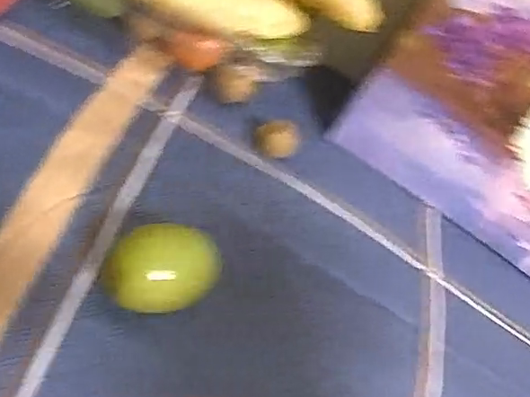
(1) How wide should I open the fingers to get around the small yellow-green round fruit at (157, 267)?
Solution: Close to 5.2 centimeters.
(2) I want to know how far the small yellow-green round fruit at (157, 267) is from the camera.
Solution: It's 23.3 centimeters away.
